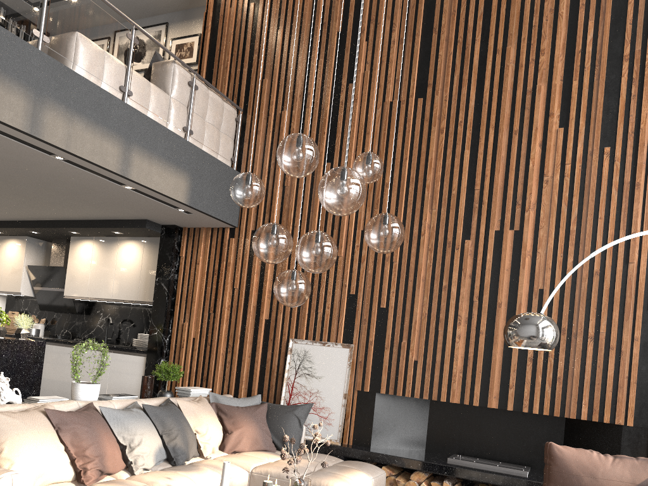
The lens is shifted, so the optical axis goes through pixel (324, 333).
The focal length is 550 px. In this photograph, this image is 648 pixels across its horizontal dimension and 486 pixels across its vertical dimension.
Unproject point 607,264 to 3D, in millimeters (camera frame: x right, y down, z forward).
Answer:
(2383, -574, 4651)

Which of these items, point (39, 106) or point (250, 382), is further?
point (250, 382)

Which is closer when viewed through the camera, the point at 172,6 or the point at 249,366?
the point at 249,366

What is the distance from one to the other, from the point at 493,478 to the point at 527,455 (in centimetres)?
68

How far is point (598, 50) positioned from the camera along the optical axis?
15.8ft

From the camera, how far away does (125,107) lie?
4.63 m

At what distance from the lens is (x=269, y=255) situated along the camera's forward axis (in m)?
3.16

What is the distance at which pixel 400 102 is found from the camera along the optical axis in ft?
18.2

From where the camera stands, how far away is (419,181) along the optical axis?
17.7ft

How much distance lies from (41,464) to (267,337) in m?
3.04

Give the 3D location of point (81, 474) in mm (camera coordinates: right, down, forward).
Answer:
(-1491, 871, 3403)

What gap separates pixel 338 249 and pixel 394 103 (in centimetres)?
155

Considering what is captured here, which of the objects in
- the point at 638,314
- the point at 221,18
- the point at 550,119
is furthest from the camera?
the point at 221,18

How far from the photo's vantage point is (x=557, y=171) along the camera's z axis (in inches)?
191

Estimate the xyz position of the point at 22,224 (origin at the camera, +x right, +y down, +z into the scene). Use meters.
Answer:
(-3.91, -1.40, 7.18)

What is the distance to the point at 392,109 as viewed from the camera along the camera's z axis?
18.2 feet

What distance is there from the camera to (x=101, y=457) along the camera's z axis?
3533 millimetres

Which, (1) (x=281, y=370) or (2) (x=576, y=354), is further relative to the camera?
(1) (x=281, y=370)

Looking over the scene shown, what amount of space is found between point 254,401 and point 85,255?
351 cm

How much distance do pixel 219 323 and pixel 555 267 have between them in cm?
353

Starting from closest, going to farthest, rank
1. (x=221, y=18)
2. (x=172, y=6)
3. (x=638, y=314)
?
1. (x=638, y=314)
2. (x=221, y=18)
3. (x=172, y=6)

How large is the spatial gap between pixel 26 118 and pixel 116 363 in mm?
3438

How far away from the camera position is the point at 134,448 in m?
3.85
